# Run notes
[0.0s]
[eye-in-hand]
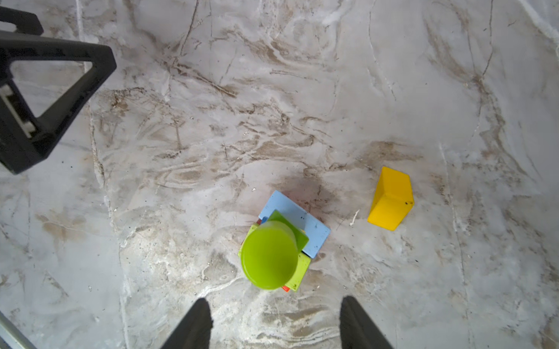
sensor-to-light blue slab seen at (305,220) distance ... 23.0 centimetres
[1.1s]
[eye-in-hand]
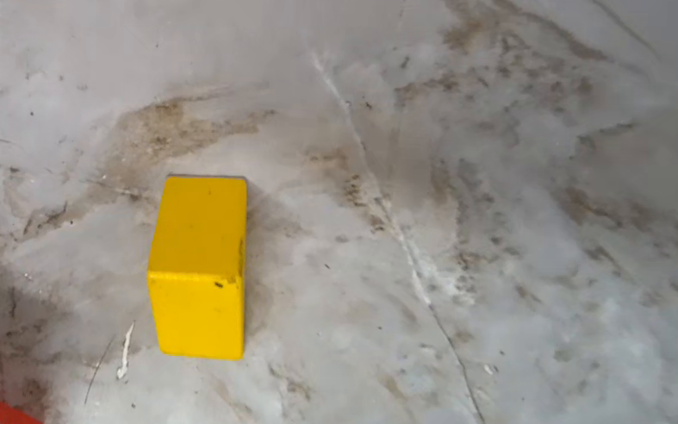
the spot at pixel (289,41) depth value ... 20.3 centimetres
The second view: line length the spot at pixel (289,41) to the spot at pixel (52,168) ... 9.6 centimetres
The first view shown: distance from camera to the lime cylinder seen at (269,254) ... 13.0 centimetres
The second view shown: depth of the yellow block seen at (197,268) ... 17.4 centimetres
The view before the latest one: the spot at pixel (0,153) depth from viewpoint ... 13.6 centimetres
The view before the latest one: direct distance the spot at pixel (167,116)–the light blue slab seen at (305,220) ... 18.9 centimetres
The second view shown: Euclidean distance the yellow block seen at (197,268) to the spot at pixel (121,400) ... 6.2 centimetres
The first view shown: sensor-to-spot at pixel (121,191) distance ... 28.4 centimetres
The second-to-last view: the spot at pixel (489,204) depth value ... 27.0 centimetres
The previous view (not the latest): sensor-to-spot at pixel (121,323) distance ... 27.4 centimetres
